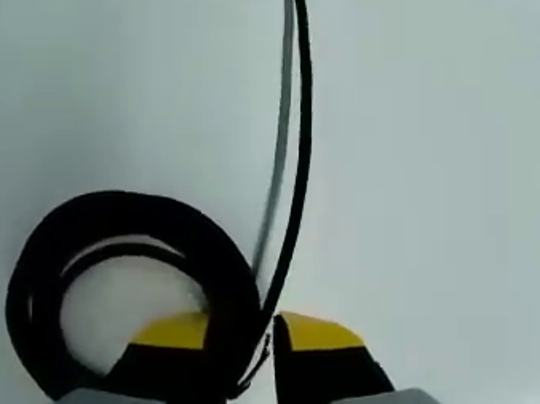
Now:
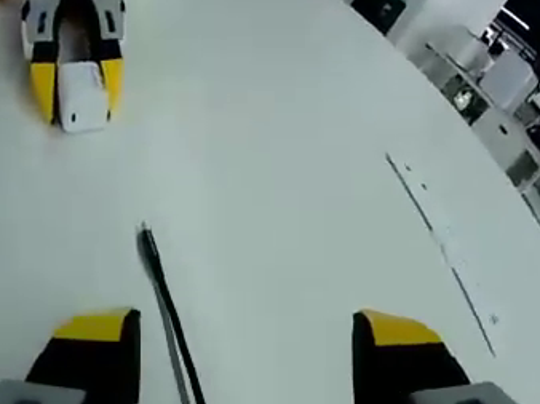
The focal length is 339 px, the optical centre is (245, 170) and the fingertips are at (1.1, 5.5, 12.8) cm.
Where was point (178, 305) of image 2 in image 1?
[308, 0]
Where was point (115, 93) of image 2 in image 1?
out of view
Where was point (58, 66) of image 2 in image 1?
out of view
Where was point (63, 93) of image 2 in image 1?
out of view
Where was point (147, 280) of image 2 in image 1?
out of view
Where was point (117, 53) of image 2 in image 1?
out of view
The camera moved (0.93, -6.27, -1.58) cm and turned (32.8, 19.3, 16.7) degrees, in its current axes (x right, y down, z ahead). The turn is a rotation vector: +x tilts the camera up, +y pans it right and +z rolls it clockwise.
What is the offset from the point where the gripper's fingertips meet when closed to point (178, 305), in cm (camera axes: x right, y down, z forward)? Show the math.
Same point in image 1: (308, 0)
Lens distortion: too large to triangulate
Depth ~ 18.4 cm
Right of the camera ~ -4.0 cm
Down from the camera ~ 8.0 cm
Offset = (right, down, depth) - fingertips = (-4.0, 8.0, 18.4) - (1.1, 5.5, 12.8) = (-5.1, 2.5, 5.6) cm
Between the fingers? no
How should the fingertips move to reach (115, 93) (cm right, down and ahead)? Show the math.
Same point in image 1: out of view, so can't triangulate
Depth ~ 25.8 cm
Right of the camera ~ -10.7 cm
Down from the camera ~ -6.3 cm
Offset = (right, down, depth) - fingertips = (-10.7, -6.3, 25.8) - (1.1, 5.5, 12.8) = (-11.8, -11.8, 13.0) cm
Between the fingers? no
